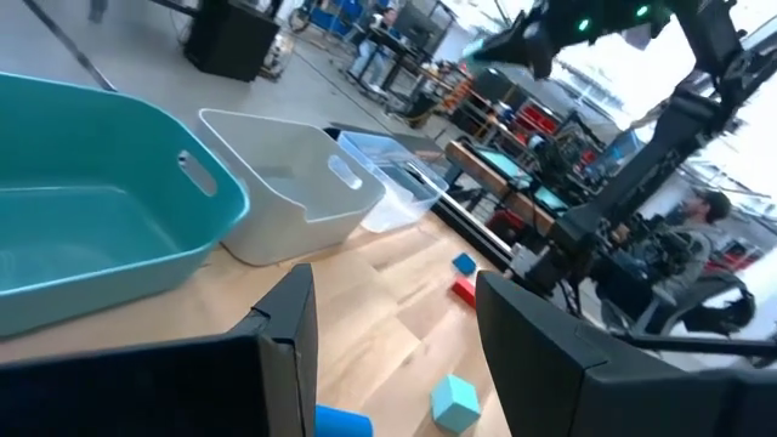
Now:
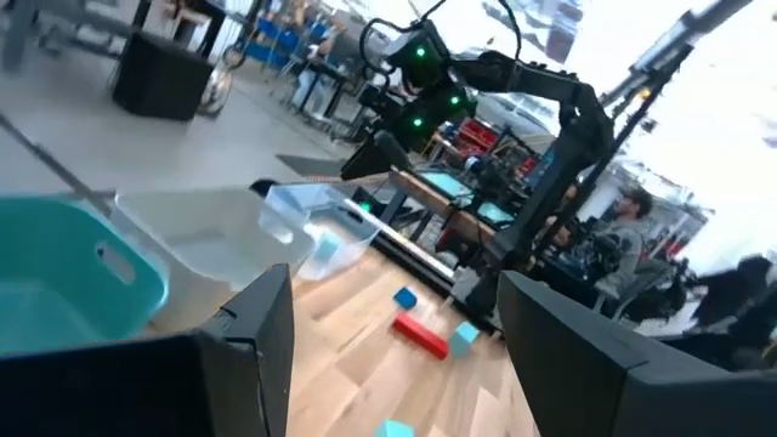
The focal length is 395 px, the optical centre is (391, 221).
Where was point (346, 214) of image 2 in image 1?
[408, 174]
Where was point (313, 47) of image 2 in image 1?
[377, 17]
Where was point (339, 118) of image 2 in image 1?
[395, 92]
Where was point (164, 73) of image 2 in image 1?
[232, 31]
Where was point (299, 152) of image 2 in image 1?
[354, 122]
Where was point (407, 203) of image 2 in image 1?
[459, 181]
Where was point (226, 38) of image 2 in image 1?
[292, 2]
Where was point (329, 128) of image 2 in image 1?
[385, 101]
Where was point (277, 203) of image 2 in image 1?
[348, 147]
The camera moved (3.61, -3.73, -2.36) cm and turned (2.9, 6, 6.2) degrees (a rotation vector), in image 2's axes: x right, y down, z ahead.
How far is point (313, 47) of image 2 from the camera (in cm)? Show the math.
Match in image 1: (377, 17)
Lens distortion: small
Corrected for the turn = (377, 17) rotated by (-2.9, -6, -6.2) degrees = (315, 44)
Disparity in y = 44 - 47 = -3 px, too small to triangulate
Depth by eye ≈ 455.0 cm
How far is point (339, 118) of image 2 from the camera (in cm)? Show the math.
Match in image 1: (395, 92)
Lens distortion: small
Corrected for the turn = (395, 92) rotated by (-2.9, -6, -6.2) degrees = (341, 116)
Disparity in x = 341 - 339 = 2 px, too small to triangulate
Depth by eye ≈ 478.8 cm
